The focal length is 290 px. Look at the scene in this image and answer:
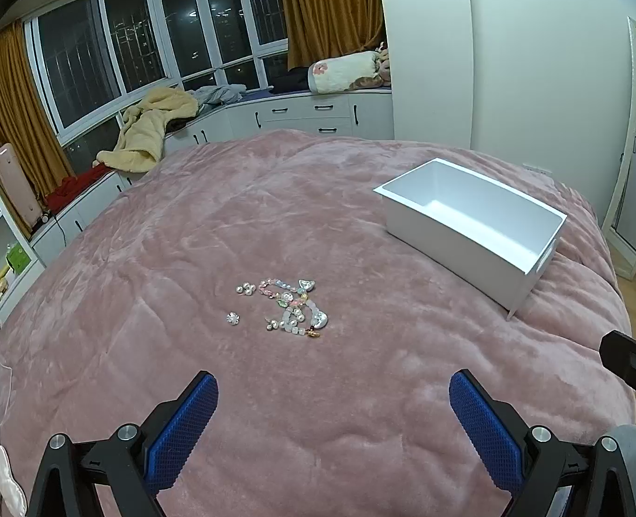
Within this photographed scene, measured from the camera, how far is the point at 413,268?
440 millimetres

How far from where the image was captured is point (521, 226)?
1.354ft

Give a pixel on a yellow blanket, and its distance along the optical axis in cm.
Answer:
[153, 128], 160.7 cm

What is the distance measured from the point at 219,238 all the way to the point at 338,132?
1488 millimetres

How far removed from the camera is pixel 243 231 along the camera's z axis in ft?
1.918

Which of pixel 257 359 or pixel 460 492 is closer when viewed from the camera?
pixel 460 492

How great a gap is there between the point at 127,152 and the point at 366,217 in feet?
5.483

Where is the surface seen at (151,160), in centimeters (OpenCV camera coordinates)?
(-105.4, -65.2, 152.2)

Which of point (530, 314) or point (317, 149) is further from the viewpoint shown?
point (317, 149)

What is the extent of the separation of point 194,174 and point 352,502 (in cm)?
102.3

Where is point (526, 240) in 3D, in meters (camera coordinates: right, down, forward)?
(0.370, -0.044, 0.413)

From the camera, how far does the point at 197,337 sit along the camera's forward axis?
0.413 metres

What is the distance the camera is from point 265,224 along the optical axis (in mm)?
595

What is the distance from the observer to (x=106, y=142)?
66.73 inches

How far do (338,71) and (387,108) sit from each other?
37.9cm

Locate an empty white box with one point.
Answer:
(470, 226)

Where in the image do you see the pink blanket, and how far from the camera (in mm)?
(244, 233), 580 mm

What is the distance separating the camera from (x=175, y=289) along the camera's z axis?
493 millimetres

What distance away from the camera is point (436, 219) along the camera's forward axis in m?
0.385

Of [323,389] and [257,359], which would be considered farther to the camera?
[257,359]
